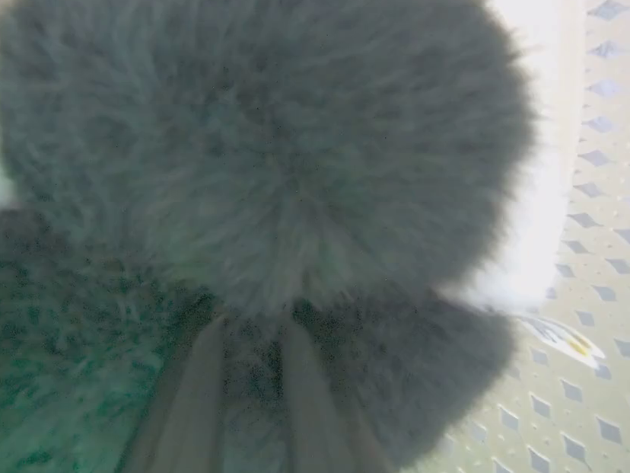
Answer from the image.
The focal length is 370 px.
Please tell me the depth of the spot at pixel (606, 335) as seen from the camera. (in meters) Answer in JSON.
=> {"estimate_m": 0.139}
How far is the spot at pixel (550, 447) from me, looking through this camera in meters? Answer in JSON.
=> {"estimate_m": 0.130}
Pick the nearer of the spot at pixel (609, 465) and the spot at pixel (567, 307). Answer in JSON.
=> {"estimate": "spot at pixel (609, 465)"}
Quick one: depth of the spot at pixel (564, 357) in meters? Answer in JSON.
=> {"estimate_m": 0.144}
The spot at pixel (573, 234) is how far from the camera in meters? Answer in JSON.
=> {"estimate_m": 0.153}
